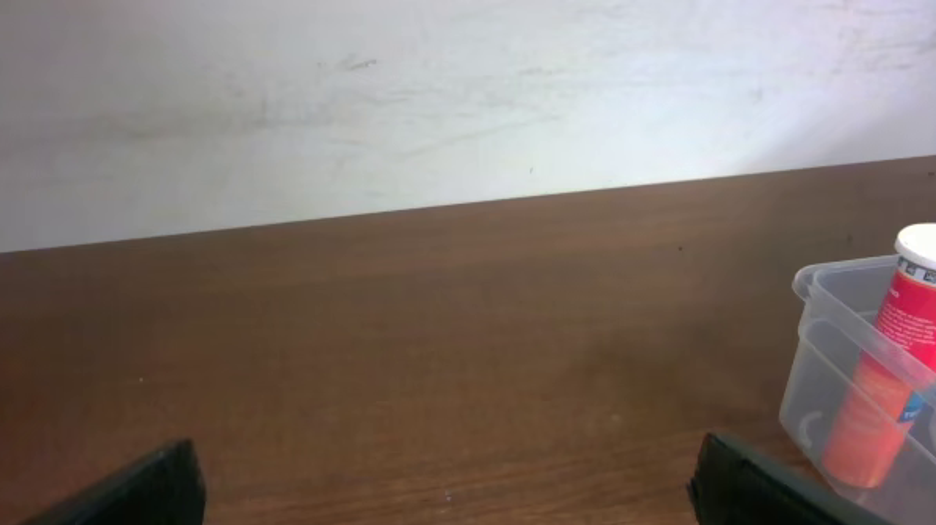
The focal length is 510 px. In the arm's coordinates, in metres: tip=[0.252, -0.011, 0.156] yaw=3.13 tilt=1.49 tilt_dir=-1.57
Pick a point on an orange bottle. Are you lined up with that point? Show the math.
Orange bottle: at (888, 376)
Where the gripper would land if lowered straight down: below the image
Gap right in the image ≈ 0.185 m
Gap up in the image ≈ 0.104 m
Image right, in the arm's axes = (cos(yaw), sin(yaw)) = (cos(3.13), sin(3.13)) = (-1.000, 0.012)
Image up, in the arm's axes = (-sin(yaw), cos(yaw)) = (-0.012, -1.000)
Move = gap right · image right + gap up · image up = 0.185 · (-1.000, 0.012) + 0.104 · (-0.012, -1.000) = (-0.186, -0.102) m
New position = tip + move = (0.252, -0.011) + (-0.186, -0.102) = (0.066, -0.113) m
Distance to move = √((-0.186)² + (-0.102)²) = 0.212 m
Lined up (within 0.02 m)? 0.212 ≥ 0.02, so no
